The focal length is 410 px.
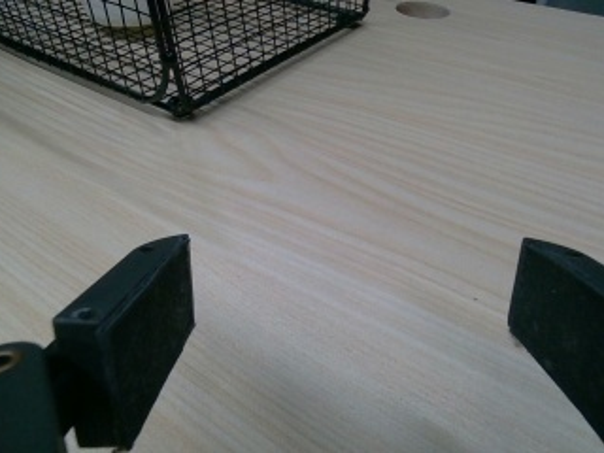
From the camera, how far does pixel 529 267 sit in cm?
8.7

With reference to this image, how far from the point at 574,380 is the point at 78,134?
9.29 inches

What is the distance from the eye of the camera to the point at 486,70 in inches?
10.82

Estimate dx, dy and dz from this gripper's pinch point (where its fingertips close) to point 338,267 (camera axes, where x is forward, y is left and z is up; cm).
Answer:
(4.4, -0.3, -0.9)

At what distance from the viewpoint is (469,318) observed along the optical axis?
0.140 m

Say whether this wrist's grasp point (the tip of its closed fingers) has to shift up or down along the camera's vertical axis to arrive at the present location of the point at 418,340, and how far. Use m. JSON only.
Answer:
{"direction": "down", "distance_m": 0.031}

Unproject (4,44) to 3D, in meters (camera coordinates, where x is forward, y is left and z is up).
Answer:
(0.292, 0.210, 0.129)

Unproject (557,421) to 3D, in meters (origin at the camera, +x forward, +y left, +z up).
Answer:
(0.116, -0.074, -0.056)

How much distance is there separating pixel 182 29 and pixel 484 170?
0.250 m

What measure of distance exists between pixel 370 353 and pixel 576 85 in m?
0.242

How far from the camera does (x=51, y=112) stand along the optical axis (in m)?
0.236

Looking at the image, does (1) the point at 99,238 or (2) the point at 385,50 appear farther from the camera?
(2) the point at 385,50

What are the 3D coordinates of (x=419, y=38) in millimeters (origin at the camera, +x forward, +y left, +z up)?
(315, -91, 146)

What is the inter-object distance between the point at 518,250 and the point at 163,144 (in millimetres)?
174

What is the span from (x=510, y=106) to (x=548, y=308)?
0.647 ft

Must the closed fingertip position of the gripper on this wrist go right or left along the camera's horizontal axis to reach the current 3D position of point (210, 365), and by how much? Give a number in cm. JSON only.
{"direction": "left", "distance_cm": 4.0}

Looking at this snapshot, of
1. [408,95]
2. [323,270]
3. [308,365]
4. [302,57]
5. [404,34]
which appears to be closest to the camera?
[308,365]

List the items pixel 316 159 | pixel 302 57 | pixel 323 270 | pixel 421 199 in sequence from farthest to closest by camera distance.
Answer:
pixel 302 57 → pixel 316 159 → pixel 421 199 → pixel 323 270

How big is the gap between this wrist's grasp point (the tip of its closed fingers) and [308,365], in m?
0.042

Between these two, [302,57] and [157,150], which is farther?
[302,57]

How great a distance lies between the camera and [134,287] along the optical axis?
0.208ft

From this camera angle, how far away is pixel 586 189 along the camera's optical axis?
0.188 m

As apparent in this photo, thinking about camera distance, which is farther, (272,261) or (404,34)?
(404,34)

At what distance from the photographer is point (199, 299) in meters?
0.146

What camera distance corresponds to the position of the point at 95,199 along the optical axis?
184mm

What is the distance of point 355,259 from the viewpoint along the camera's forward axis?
0.159m

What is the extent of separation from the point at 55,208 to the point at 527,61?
1.009 ft
